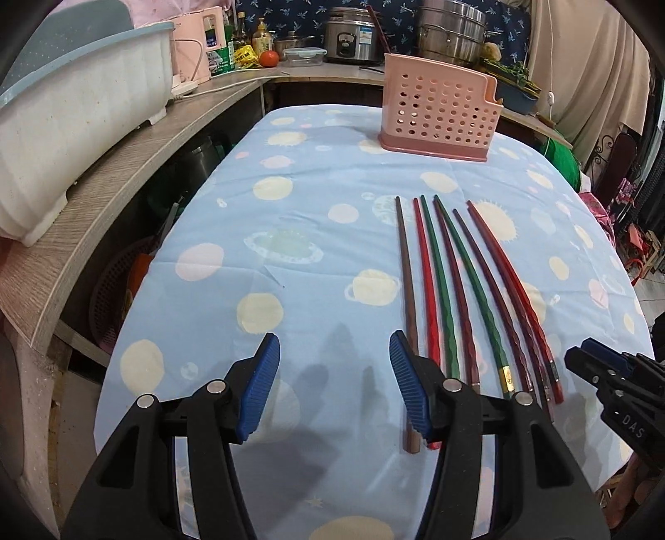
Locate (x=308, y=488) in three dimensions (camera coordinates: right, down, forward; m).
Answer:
(-0.015, 0.130, 0.110)

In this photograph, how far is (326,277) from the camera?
203mm

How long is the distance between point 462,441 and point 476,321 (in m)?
0.152

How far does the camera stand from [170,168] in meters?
0.473

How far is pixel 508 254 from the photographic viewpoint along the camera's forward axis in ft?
0.728

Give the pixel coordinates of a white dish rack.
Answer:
(75, 124)

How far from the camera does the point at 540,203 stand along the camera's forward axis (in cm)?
28.4

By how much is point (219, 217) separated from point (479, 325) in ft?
0.871

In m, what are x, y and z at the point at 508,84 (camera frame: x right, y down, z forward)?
(0.598, -0.635, 0.541)

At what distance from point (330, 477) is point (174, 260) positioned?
22.2 cm

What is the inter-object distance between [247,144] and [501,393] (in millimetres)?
442

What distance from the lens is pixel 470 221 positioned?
249mm

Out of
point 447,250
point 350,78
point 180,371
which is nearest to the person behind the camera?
point 180,371

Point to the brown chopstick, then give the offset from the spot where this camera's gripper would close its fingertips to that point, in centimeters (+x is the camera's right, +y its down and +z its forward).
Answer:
[405,270], offset (6.0, -3.4, 7.7)

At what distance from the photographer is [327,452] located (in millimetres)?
125

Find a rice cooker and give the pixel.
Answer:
[349, 37]

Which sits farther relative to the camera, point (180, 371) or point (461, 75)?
point (461, 75)

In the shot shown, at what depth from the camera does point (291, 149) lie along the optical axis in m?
0.335

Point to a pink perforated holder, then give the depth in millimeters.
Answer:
(440, 111), 286 millimeters

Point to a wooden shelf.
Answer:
[96,216]

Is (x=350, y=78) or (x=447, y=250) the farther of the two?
(x=350, y=78)

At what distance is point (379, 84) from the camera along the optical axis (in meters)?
0.570
